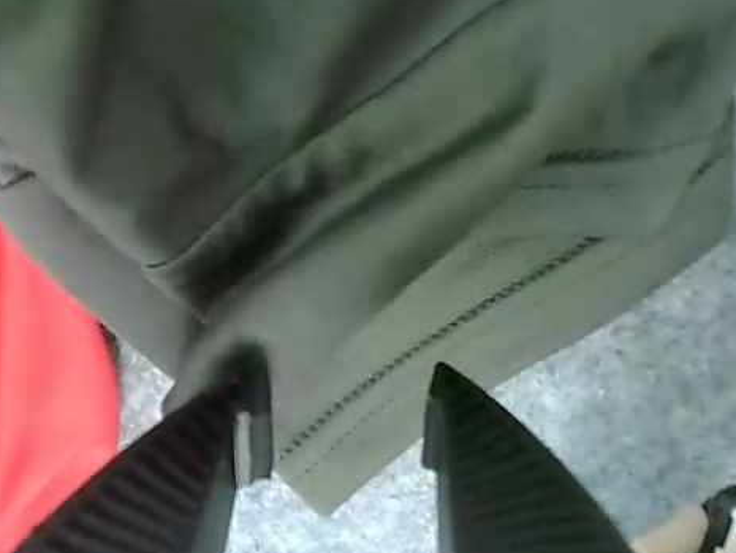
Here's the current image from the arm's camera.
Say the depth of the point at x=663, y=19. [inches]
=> 5.2 inches or so.
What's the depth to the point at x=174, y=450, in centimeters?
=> I'd say 10.5 centimeters.
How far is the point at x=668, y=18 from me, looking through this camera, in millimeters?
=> I'd say 131 millimeters.
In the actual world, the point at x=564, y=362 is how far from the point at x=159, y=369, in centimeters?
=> About 9.3 centimeters apart.
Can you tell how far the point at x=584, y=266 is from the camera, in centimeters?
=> Its depth is about 15.3 centimeters.
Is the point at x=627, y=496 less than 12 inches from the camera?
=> Yes.
